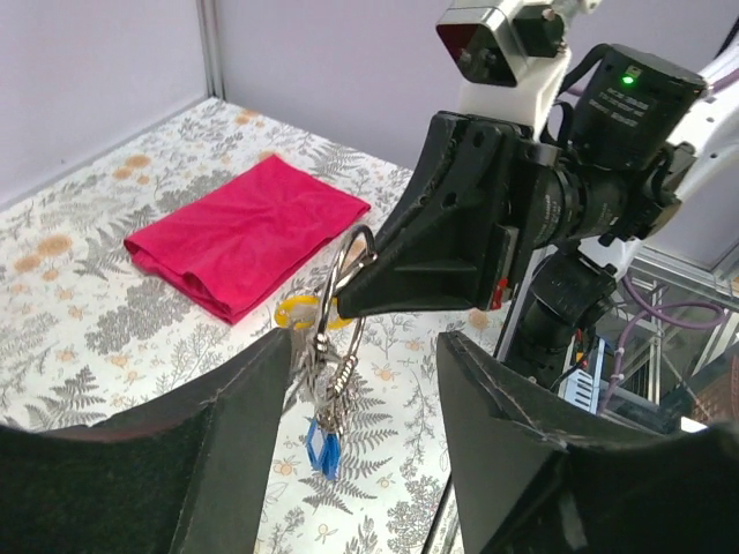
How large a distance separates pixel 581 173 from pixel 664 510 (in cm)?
26.8

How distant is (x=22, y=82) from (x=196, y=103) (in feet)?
1.080

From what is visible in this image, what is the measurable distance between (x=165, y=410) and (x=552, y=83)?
22.6 cm

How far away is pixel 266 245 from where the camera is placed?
621 mm

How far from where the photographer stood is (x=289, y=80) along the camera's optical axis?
0.878 meters

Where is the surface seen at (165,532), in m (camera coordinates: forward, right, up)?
(0.065, -0.030, -0.037)

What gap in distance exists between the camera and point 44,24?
0.620m

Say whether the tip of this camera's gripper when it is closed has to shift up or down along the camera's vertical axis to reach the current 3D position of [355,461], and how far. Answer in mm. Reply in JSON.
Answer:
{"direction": "down", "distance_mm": 165}

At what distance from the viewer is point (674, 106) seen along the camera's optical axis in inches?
9.35

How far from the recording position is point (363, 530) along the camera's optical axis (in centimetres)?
41.8

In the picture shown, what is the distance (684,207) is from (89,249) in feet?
2.937

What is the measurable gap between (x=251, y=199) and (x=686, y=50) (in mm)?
644

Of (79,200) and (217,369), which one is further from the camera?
(79,200)

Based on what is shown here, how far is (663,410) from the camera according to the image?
3.351ft

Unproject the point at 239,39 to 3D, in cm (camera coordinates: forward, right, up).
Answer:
(87.3, -26.0, 47.8)

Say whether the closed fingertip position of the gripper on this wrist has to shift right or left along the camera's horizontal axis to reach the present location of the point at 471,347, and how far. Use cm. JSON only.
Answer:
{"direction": "right", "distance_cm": 3.1}

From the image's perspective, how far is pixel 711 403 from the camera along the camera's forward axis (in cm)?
80.7

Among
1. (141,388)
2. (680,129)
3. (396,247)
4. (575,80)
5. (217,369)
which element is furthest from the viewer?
(141,388)

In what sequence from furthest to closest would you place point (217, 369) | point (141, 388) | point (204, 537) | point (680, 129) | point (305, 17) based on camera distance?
point (305, 17), point (141, 388), point (680, 129), point (217, 369), point (204, 537)

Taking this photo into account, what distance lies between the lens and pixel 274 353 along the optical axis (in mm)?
123

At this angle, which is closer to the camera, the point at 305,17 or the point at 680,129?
the point at 680,129

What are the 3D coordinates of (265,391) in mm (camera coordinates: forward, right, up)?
(113, -27, -27)

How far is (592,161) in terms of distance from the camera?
27.3cm

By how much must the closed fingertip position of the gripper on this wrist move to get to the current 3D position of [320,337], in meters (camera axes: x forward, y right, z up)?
(0.067, -0.021, -0.007)

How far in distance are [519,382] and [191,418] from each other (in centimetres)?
6.6

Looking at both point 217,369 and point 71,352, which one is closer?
point 217,369

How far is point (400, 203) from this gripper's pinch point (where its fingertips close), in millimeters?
117
